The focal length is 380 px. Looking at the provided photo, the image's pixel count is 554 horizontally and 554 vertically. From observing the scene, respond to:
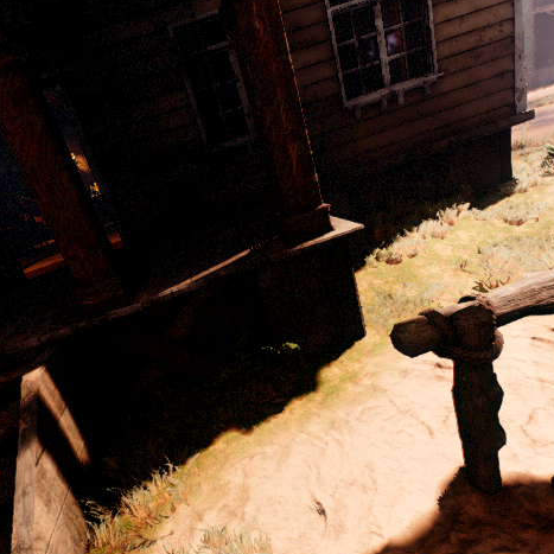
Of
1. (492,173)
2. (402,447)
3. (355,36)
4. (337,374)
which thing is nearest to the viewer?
(402,447)

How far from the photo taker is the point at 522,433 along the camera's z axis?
2031 millimetres

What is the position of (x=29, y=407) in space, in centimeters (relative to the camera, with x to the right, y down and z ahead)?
(-142, 75, 199)

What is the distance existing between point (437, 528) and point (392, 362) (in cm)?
134

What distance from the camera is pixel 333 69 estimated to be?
5.51 m

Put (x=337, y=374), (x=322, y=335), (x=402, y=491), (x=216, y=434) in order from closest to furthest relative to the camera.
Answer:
(x=402, y=491) → (x=216, y=434) → (x=337, y=374) → (x=322, y=335)

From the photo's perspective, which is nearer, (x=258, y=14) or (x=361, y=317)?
(x=258, y=14)

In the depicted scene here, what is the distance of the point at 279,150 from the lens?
112 inches

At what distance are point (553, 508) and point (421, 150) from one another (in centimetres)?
528

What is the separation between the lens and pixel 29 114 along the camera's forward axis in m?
2.39

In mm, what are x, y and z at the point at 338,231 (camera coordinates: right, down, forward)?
(453, -322, 2980)

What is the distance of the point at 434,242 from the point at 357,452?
3.00 meters

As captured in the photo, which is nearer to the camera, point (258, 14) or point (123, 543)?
point (123, 543)

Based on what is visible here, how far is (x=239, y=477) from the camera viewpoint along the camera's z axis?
85.7 inches

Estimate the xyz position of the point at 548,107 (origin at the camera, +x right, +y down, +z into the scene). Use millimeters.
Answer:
(9432, -5813, 14942)

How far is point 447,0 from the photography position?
567 centimetres

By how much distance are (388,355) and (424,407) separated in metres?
0.65

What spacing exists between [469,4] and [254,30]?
4616 millimetres

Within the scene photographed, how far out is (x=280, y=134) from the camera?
282 cm

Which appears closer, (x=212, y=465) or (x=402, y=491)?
(x=402, y=491)

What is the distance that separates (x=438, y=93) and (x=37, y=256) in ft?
29.5

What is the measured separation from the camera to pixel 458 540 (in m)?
1.58

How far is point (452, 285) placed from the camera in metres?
3.74
